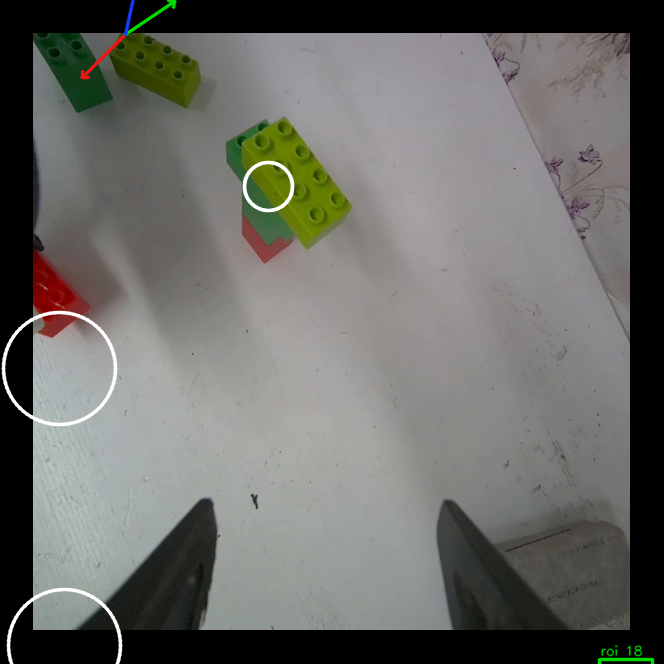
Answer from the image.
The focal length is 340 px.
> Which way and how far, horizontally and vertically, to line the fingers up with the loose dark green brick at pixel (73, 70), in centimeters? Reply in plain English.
Move 19.0 centimetres to the left and 13.9 centimetres up.
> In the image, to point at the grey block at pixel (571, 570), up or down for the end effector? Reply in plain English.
Needs to go down.
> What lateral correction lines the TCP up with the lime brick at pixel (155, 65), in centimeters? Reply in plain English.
About 14.3 centimetres to the left, I think.
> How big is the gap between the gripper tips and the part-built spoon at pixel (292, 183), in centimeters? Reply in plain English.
Close to 15.7 centimetres.
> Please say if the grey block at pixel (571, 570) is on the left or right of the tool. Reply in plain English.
Easy: right.
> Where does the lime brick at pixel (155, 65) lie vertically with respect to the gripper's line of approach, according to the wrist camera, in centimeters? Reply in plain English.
Target offset 14.8 centimetres up.
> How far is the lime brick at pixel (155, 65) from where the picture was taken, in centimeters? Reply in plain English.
Maybe 28.5 centimetres.
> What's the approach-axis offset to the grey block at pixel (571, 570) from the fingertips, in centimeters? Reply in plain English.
11.0 centimetres ahead.
